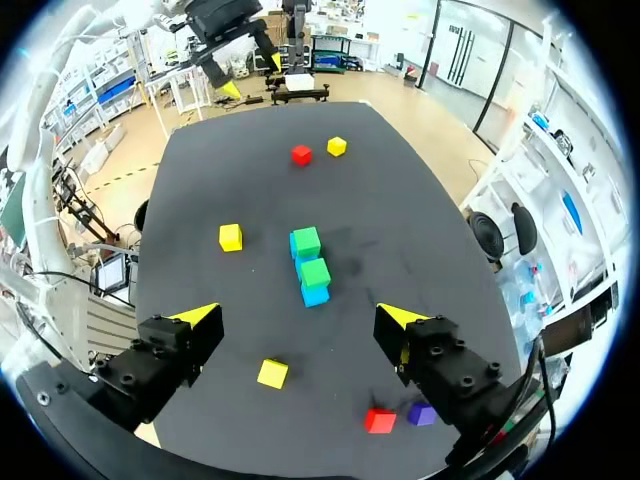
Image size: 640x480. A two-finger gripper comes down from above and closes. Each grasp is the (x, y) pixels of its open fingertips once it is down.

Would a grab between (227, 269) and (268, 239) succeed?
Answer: No

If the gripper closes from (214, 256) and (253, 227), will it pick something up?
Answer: Yes

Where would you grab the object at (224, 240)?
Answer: [[217, 242], [248, 239]]

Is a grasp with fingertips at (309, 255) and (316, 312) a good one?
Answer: No

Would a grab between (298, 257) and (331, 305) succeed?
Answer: No

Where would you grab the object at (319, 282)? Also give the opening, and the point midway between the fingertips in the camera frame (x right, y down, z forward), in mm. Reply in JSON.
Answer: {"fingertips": [[295, 289], [334, 280]], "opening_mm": 54, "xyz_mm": [14, 69, 272]}

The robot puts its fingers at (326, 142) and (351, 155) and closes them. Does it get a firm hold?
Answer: Yes

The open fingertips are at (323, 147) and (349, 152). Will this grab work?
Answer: Yes

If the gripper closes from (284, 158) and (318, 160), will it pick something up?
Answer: Yes

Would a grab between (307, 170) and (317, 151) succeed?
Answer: No

